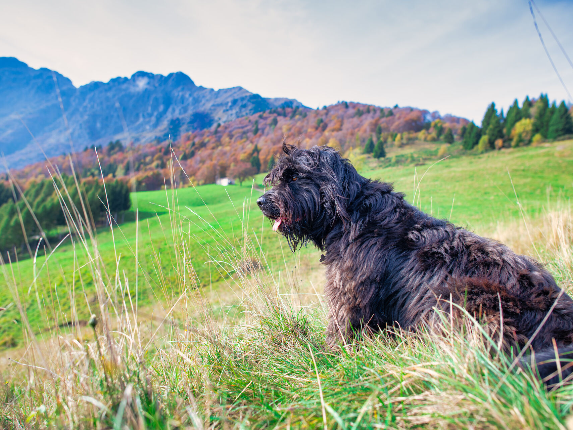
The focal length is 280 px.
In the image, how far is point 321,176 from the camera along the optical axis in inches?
118

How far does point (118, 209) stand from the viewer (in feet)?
91.0

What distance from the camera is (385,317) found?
2.58 meters

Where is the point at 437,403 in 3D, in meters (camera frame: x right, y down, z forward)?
(0.76, 0.95, 1.36)

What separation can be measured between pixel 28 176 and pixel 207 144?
621 inches

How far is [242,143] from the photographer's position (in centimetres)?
3461

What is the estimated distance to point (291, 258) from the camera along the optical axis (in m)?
9.36

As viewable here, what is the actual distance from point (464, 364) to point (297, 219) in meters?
1.92

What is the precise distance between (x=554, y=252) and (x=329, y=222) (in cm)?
432

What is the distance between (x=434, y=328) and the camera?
6.74ft

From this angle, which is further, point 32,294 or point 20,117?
point 32,294

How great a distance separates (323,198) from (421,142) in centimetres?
4486

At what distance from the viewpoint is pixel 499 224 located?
8.33m

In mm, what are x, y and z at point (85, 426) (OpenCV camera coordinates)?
(-1120, 1186, 1617)

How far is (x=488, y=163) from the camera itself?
2606cm

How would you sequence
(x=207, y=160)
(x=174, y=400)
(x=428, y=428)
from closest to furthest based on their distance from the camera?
(x=428, y=428) → (x=174, y=400) → (x=207, y=160)

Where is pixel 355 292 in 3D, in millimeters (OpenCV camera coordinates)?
(636, 708, 2504)

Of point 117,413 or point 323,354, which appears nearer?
point 117,413

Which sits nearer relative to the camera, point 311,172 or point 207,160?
point 311,172

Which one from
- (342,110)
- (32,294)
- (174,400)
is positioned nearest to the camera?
(174,400)

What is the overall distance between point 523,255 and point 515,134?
45972 millimetres

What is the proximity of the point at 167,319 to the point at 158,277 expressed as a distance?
1.80 ft

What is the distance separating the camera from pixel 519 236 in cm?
698
